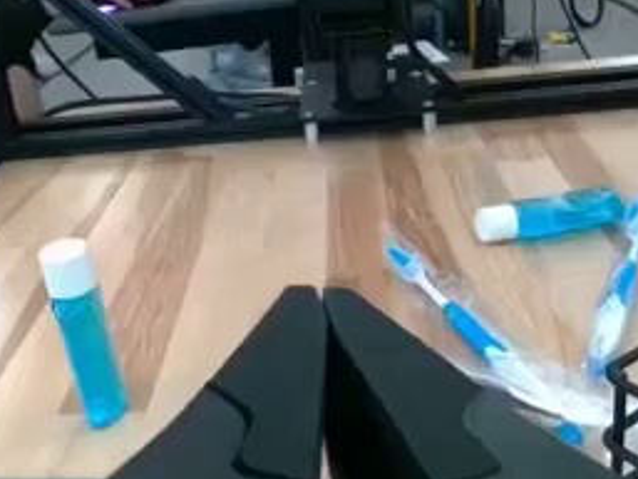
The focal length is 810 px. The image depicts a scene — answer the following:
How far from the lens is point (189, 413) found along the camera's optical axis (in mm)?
71

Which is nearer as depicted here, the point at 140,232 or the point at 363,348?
the point at 363,348

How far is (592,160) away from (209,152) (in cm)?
32.4

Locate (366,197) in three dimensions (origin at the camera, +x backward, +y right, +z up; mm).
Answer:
(-611, 34, 32)

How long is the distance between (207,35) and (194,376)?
80.3cm

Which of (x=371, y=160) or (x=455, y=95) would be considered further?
(x=455, y=95)

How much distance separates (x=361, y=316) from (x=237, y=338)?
1.187 feet

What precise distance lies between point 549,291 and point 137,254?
0.889 feet

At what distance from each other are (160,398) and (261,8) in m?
0.82

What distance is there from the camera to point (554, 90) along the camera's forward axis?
76.9 cm

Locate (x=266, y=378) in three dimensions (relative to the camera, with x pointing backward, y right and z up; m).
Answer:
(-0.078, -0.005, -0.013)

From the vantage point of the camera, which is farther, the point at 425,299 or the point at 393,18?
the point at 393,18

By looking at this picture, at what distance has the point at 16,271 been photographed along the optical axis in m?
0.55

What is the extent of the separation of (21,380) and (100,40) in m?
0.39

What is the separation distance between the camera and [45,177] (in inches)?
27.98

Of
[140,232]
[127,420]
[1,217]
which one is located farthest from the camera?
[1,217]

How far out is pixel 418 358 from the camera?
0.275ft

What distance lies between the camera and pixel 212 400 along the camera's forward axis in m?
0.07

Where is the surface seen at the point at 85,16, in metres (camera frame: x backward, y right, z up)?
(-0.713, -0.214, 0.205)

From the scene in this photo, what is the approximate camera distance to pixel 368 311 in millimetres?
97

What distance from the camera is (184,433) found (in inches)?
2.65

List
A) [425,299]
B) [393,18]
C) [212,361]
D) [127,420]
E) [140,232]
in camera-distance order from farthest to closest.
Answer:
[393,18] → [140,232] → [425,299] → [212,361] → [127,420]

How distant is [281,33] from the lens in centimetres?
115.3
